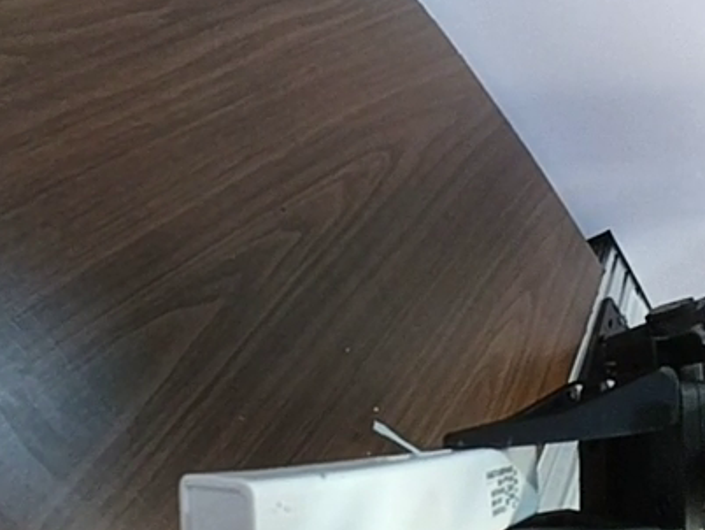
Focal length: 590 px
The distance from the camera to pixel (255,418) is 0.31 m.
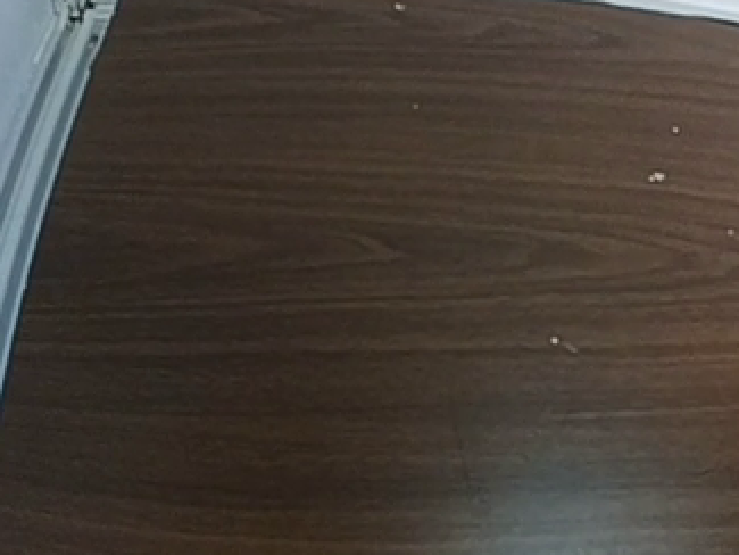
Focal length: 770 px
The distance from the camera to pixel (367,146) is 0.44 m.
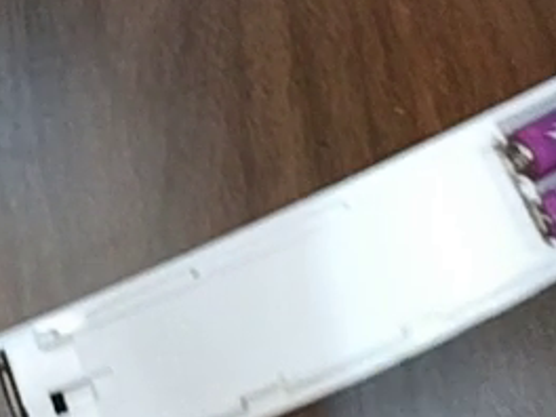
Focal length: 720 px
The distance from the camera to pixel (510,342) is 0.13 m.
